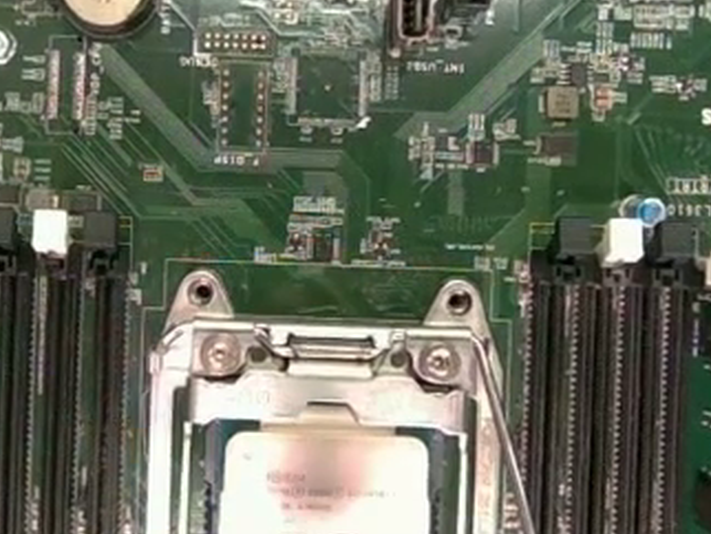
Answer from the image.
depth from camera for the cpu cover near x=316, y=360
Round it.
19 cm
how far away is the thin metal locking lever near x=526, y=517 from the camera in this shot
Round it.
19 cm
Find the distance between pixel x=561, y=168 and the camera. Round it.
20 cm
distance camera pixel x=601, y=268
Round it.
19 cm
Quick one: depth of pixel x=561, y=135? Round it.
20 cm
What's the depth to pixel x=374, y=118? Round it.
19 cm
